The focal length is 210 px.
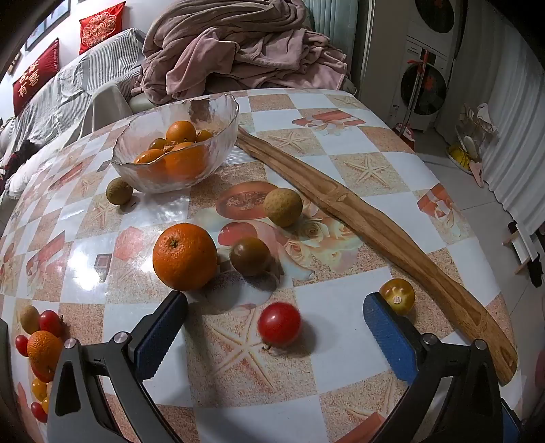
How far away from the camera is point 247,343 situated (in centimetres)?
9.9

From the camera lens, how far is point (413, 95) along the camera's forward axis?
81.2cm

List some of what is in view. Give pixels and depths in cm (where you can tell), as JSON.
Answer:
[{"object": "long wooden board", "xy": [374, 225], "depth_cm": 13.1}, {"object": "dark brown-green tomato", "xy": [250, 256], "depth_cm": 11.0}, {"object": "yellow tomato", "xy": [397, 295], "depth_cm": 9.4}, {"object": "glass bowl", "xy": [177, 150]}, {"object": "red cherry tomato", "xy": [279, 324], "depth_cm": 8.8}]

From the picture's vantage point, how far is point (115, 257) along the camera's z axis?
128 mm

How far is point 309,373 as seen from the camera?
89 millimetres

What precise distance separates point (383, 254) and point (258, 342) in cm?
9.4

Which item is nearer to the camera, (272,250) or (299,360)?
(299,360)

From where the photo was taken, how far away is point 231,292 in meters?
0.117

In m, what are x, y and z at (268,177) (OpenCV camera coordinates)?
(-0.005, -0.047, 0.176)

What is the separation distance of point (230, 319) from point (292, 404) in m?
0.058

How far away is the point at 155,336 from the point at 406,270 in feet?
0.475

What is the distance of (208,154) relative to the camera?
14.1cm

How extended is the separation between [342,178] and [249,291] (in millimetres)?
127

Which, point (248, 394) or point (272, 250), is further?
point (272, 250)

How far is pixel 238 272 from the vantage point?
0.125 meters

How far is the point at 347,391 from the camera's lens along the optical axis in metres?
0.082

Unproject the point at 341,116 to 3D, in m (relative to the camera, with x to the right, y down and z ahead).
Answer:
(0.096, -0.166, 0.256)
